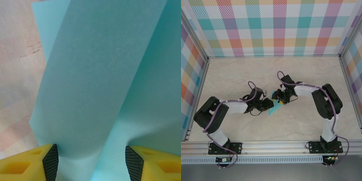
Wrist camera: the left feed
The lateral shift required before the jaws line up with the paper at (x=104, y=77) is 0.005 m right.
